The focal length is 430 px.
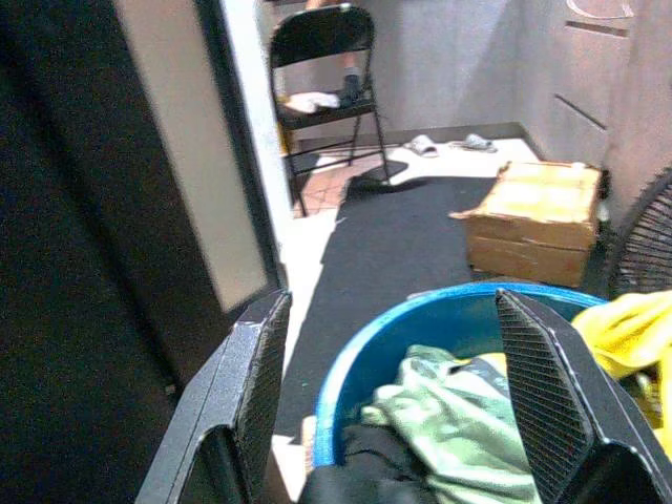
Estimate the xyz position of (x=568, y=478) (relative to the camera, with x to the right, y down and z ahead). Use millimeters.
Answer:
(39, 39, 74)

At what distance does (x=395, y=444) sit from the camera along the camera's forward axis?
0.314 m

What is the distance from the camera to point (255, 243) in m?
1.188

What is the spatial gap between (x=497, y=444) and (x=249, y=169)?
93.3 cm

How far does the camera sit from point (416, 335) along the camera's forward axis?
15.94 inches

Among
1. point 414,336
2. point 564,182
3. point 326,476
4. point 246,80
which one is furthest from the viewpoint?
point 564,182

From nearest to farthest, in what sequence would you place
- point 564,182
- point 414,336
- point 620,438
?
point 620,438
point 414,336
point 564,182

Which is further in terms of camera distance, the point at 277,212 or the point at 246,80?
the point at 277,212

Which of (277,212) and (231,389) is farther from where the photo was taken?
(277,212)

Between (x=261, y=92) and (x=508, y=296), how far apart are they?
1.176 m

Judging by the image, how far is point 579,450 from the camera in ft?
0.230

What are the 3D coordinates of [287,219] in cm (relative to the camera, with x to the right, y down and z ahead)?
(-16.5, -10.1, 134.5)

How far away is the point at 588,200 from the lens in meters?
1.151

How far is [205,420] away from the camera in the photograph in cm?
6.9

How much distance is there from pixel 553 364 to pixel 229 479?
6.2cm

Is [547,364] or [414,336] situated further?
[414,336]

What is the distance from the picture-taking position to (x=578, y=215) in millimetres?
1099

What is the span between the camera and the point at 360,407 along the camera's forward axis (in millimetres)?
346

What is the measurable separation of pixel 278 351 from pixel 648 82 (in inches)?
50.67

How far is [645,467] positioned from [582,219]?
1158 millimetres

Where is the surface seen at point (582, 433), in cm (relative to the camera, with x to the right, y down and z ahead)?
(3.9, 2.9, 7.0)

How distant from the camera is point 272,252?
1.232 metres
